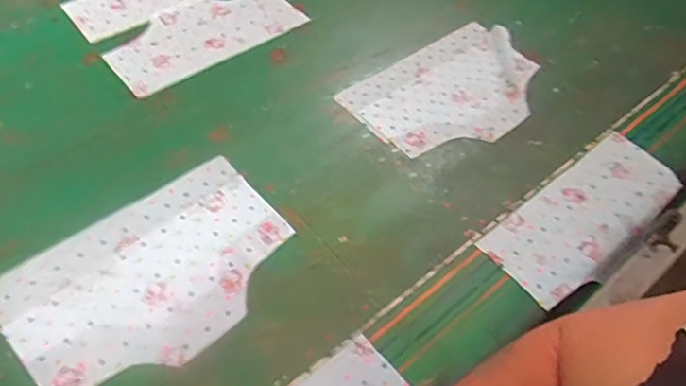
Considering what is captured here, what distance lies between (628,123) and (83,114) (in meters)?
0.86

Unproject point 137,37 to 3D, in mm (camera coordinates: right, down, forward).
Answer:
(-339, -258, 974)

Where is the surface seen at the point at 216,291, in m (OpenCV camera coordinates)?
(-0.149, 0.116, 0.705)

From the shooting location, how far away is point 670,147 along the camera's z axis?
99.9cm

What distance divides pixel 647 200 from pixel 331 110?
47.6 cm

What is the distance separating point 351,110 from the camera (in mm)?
902

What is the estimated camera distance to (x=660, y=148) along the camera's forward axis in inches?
39.12

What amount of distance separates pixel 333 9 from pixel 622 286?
2.179 ft

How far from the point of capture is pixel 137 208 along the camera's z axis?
772mm

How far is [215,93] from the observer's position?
2.954ft

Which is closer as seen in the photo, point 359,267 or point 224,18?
point 359,267

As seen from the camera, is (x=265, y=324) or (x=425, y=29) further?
(x=425, y=29)

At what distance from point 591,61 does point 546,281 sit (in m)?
0.49

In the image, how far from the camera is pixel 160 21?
100.7 cm

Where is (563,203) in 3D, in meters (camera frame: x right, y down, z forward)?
(0.307, 0.015, 0.822)

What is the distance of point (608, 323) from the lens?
38.1 cm

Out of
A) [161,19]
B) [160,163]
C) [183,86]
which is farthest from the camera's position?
[161,19]

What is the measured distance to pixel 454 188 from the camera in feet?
2.70

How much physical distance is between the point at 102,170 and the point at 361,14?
1.780 feet

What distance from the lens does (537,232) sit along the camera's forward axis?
79.0cm

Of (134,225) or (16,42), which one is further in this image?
(16,42)

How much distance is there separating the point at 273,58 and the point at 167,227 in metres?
0.36

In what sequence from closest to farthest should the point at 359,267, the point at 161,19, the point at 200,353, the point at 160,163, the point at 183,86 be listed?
the point at 200,353, the point at 359,267, the point at 160,163, the point at 183,86, the point at 161,19
